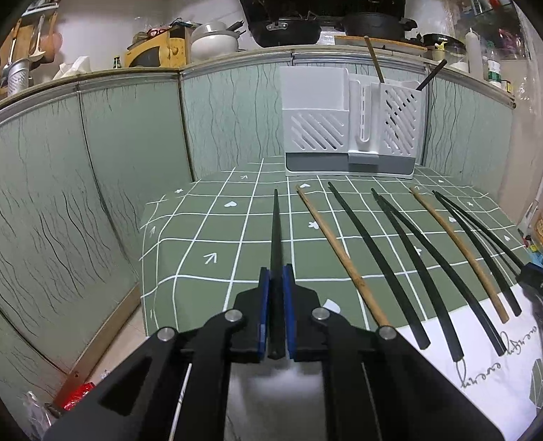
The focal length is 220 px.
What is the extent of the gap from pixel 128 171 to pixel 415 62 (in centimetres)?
97.6

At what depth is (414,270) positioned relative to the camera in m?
0.155

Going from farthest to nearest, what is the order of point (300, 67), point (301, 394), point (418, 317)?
point (300, 67) → point (418, 317) → point (301, 394)

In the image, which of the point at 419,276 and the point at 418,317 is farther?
the point at 419,276

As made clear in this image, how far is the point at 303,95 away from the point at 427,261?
28.9 centimetres

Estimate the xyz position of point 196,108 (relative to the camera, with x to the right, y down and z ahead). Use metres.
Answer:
(-0.293, -0.436, 0.723)

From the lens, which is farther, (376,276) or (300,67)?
(300,67)

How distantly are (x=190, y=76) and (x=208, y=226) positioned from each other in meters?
0.748

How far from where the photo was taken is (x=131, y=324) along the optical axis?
567 mm

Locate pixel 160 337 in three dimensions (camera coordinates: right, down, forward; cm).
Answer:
(-4.1, 4.3, 6.3)

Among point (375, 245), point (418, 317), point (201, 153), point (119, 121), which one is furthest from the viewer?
point (201, 153)

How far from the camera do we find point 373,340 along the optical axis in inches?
2.46

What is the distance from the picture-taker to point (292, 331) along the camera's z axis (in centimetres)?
7.1

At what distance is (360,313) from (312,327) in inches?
3.04

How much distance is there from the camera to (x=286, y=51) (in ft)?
1.771

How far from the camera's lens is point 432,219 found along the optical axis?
0.709 feet

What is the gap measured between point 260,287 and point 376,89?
1.089 ft

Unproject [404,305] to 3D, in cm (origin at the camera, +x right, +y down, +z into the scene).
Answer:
(9.8, 6.2, 12.8)

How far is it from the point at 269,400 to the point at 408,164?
390mm

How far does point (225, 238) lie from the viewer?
0.689 feet

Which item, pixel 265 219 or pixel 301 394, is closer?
pixel 301 394

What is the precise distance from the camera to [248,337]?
7.1 centimetres

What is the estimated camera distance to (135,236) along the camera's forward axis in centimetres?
61.5
